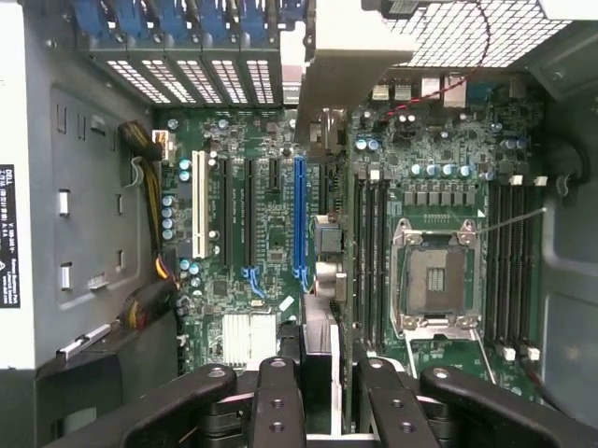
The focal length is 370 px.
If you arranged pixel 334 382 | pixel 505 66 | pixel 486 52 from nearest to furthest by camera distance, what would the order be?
pixel 334 382, pixel 486 52, pixel 505 66

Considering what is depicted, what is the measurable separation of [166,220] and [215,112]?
0.097 m

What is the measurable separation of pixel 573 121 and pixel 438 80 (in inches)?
4.20

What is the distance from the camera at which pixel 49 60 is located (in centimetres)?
17.4

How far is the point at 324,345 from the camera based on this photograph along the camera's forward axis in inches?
4.62

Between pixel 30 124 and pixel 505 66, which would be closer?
pixel 30 124

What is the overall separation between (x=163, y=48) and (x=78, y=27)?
0.043 m

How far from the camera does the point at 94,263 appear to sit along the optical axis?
217 mm

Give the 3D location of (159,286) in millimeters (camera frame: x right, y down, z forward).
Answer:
(-93, 39, 247)

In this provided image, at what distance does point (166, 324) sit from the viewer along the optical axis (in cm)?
26.9

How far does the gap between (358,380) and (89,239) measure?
6.95 inches

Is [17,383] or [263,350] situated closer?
[17,383]

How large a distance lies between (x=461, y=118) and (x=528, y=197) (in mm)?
88

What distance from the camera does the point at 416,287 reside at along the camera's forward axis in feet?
1.013

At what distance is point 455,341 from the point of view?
1.012ft

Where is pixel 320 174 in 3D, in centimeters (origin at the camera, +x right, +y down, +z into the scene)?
(1.8, -4.5, 30.2)

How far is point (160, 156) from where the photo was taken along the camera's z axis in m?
0.256

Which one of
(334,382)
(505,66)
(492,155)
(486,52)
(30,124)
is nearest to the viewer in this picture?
(334,382)

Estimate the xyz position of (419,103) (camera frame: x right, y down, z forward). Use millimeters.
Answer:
(96, -100, 292)

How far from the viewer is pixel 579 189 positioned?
0.901 feet

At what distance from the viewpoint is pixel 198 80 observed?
9.49 inches

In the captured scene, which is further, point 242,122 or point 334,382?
point 242,122

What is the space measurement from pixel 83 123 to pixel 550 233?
0.352 meters
